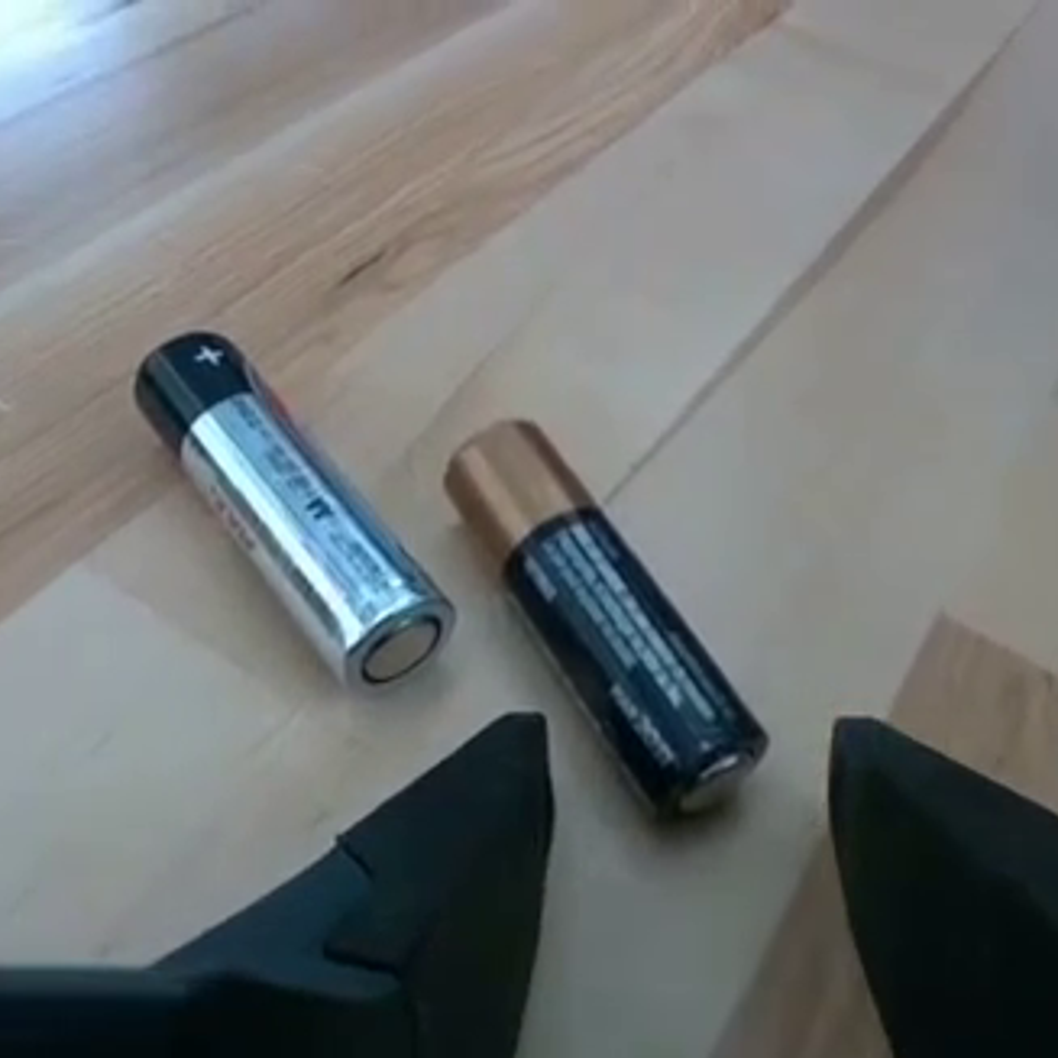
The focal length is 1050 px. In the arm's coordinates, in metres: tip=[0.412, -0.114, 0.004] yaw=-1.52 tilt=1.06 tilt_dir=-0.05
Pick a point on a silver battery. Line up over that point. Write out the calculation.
Silver battery: at (289, 512)
Spot straight below the gripper: (689, 776)
Gap right in the image ≈ -0.045 m
Gap up in the image ≈ 0.023 m
Image right, in the arm's axes = (cos(yaw), sin(yaw)) = (cos(-1.52), sin(-1.52)) = (0.051, -0.999)
Image up, in the arm's axes = (-sin(yaw), cos(yaw)) = (0.999, 0.051)
Move = gap right × image right + gap up × image up = -0.045 × (0.051, -0.999) + 0.023 × (0.999, 0.051) = (0.021, 0.046) m
New position = tip + move = (0.412, -0.114) + (0.021, 0.046) = (0.433, -0.068) m
Length of the move = √(0.021² + 0.046²) = 0.051 m
Lined up before the move (within 0.02 m)? 0.051 ≥ 0.02, so no
